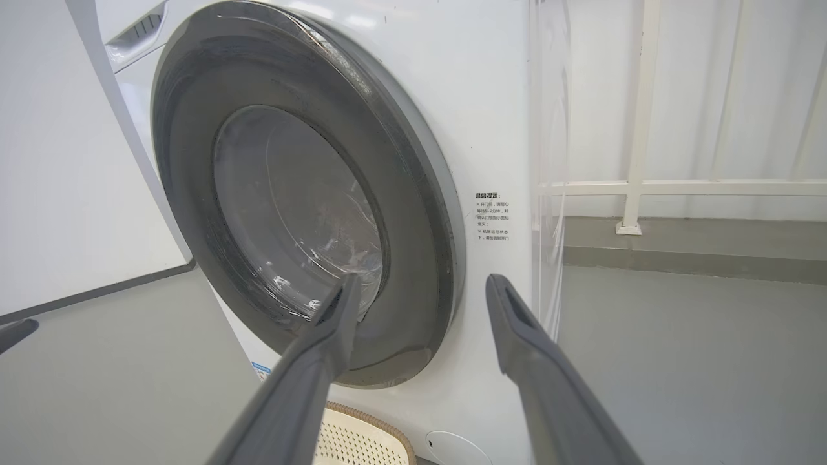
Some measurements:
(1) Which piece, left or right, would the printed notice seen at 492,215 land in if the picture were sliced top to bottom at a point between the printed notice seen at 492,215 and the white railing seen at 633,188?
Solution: left
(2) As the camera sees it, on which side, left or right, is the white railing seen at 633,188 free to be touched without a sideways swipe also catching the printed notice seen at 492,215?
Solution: right
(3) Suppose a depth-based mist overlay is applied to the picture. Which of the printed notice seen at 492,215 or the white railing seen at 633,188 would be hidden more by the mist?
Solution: the white railing
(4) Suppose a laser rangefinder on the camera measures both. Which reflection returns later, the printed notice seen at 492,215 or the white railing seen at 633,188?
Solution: the white railing
